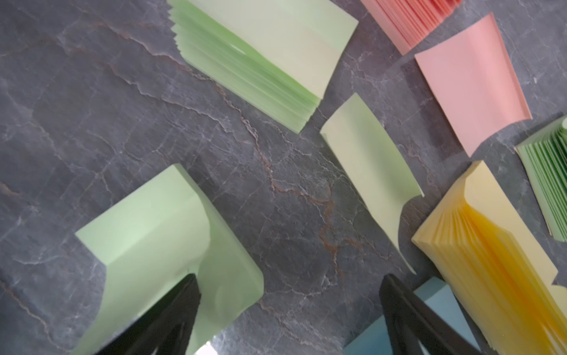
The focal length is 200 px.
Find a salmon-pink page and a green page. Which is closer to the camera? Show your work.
Salmon-pink page: pixel (465, 67), depth ≈ 16.0 cm
Green page: pixel (357, 138), depth ≈ 13.6 cm
Comparison: 13.6 < 16.0
Closer: green page
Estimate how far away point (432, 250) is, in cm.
12.8
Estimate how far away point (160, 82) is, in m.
0.121
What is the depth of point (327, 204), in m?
0.137
